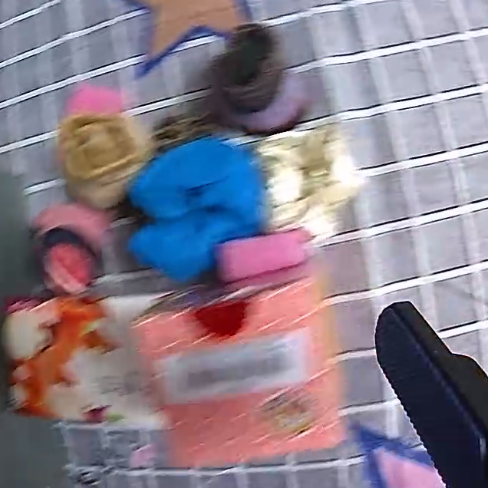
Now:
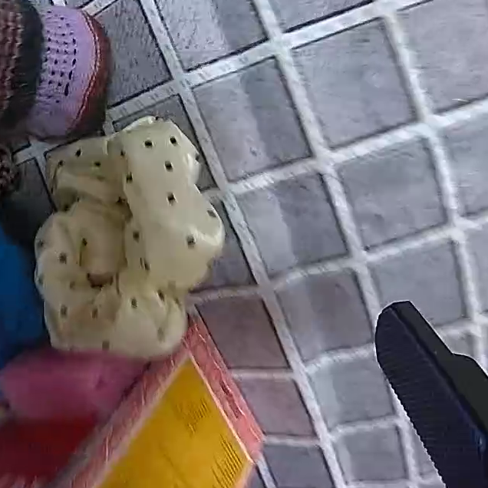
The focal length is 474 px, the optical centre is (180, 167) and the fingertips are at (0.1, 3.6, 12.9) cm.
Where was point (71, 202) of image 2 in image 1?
[275, 162]
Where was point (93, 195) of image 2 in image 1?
[292, 160]
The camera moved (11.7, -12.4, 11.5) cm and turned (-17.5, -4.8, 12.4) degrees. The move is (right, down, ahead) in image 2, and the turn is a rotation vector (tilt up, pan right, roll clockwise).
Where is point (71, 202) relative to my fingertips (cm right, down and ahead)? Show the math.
In image 1: (275, 162)
Lens distortion: small
Corrected for the turn = (275, 162) rotated by (17.5, 4.8, -12.4) degrees = (304, -16)
Disparity in x = 304 - 71 = 233 px
Pixels from centre = 304 - 180 = 124 px
Depth = (focal length × move right - pixels from centre × move ahead) / disparity = (474 × 11.7 - 124 × 11.5) / 233 = (5545.8 - 1426) / 233 = 4119.8 / 233 = 17.7 cm
Right of the camera = (x - centre x) × depth / focal length = (71 - 180) × 17.7 / 474 = -4.1 cm
Down from the camera = (y - centre y) × depth / focal length = (202 - 167) × 17.7 / 474 = 1.3 cm
From the fingertips = (right, down, depth) - fingertips = (-4.1, 1.3, 17.7) - (0.1, 3.6, 12.9) = (-4.2, -2.3, 4.8) cm
Between the fingers? no
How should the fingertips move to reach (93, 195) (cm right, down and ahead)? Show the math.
In image 1: (292, 160)
Lens distortion: small
Corrected for the turn = (292, 160) rotated by (17.5, 4.8, -12.4) degrees = (322, -23)
Disparity in x = 322 - 93 = 229 px
Pixels from centre = 322 - 180 = 142 px
Depth = (focal length × move right - pixels from centre × move ahead) / disparity = (474 × 11.7 - 142 × 11.5) / 229 = (5545.8 - 1633) / 229 = 3912.8 / 229 = 17.1 cm
Right of the camera = (x - centre x) × depth / focal length = (93 - 180) × 17.1 / 474 = -3.1 cm
Down from the camera = (y - centre y) × depth / focal length = (195 - 167) × 17.1 / 474 = 1.0 cm
From the fingertips = (right, down, depth) - fingertips = (-3.1, 1.0, 17.1) - (0.1, 3.6, 12.9) = (-3.2, -2.6, 4.2) cm
Between the fingers? no
